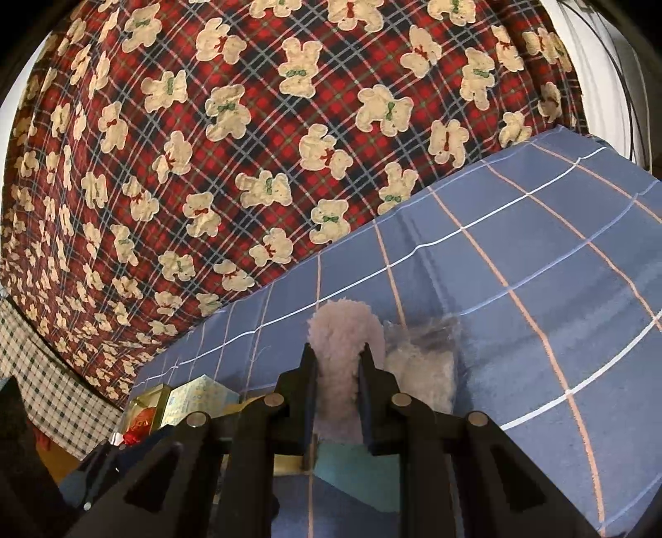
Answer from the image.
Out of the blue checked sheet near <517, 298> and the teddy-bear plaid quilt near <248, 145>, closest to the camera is the blue checked sheet.
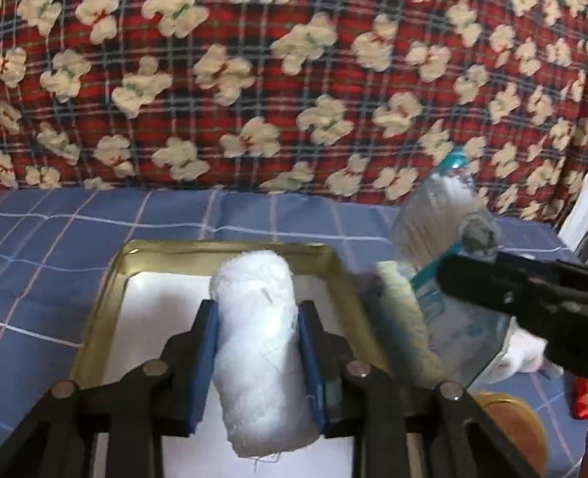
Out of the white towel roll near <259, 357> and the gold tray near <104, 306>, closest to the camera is the white towel roll.
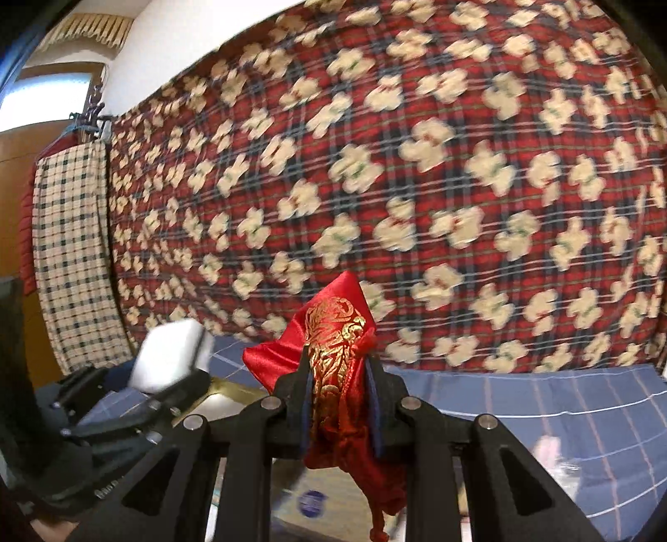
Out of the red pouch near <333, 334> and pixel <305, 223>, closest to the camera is the red pouch near <333, 334>.
